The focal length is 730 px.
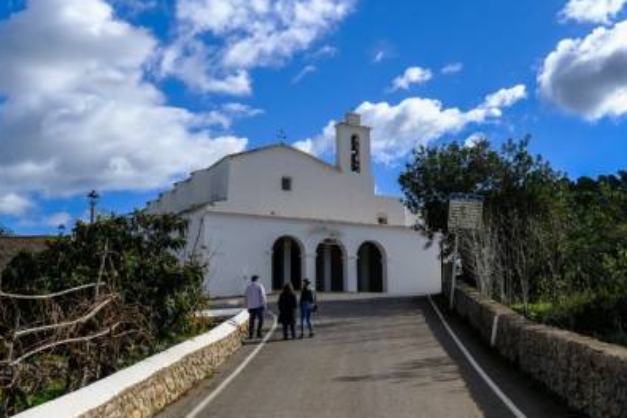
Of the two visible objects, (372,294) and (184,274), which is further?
(372,294)

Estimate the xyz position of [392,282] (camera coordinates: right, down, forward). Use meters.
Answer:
(5.01, 4.60, 45.51)

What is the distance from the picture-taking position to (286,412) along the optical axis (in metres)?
10.6

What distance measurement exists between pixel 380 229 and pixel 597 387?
35867 millimetres

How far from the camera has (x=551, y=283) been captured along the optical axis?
77.8ft

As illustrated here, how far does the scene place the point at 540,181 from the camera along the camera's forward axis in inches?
1332

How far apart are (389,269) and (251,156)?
432 inches

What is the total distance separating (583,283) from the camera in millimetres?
21667

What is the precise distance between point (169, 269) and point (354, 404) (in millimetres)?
6439

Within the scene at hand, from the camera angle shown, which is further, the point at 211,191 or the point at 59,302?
the point at 211,191

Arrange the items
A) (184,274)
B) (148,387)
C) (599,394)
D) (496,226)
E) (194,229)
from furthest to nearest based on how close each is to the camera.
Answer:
(194,229), (496,226), (184,274), (148,387), (599,394)

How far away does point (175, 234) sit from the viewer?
1876 cm

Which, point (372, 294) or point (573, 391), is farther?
point (372, 294)

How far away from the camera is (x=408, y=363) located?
15459 mm

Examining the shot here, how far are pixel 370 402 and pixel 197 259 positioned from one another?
7.99 metres

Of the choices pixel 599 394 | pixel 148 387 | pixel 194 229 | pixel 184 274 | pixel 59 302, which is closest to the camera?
pixel 599 394

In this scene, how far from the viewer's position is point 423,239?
47.2 meters

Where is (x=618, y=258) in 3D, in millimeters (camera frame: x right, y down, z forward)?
(8175, 1324, 19077)

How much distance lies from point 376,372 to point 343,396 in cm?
257

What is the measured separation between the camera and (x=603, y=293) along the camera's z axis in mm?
18927

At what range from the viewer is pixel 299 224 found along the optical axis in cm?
4170

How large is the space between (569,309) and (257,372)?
352 inches

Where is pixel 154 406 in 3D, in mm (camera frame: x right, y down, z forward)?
(-2436, 3045, 11396)
